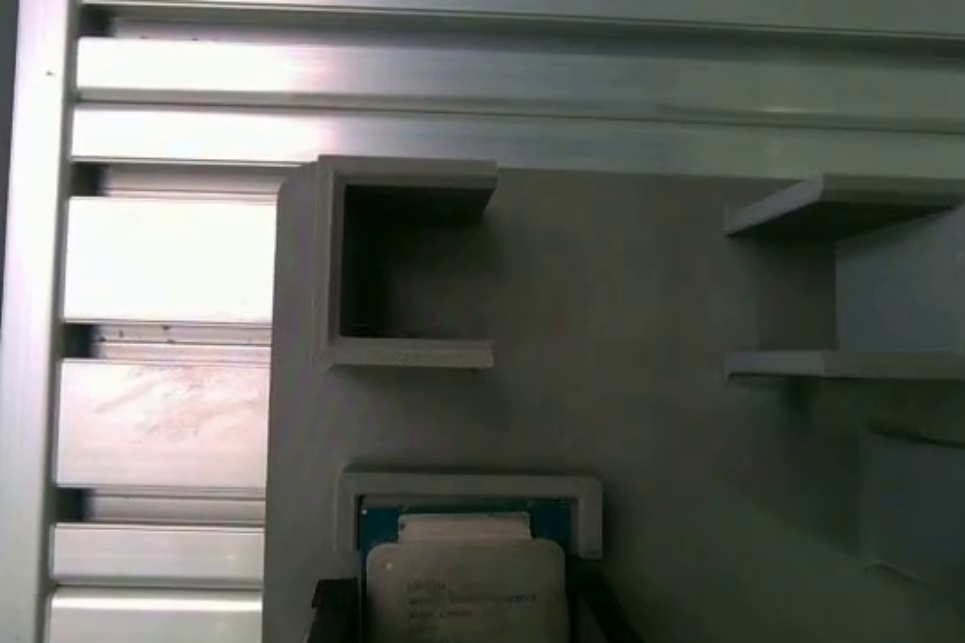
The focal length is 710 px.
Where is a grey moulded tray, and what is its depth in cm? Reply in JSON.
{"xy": [882, 257], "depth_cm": 15.2}
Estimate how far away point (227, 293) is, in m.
0.17
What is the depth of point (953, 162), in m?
0.18
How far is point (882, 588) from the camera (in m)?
0.17
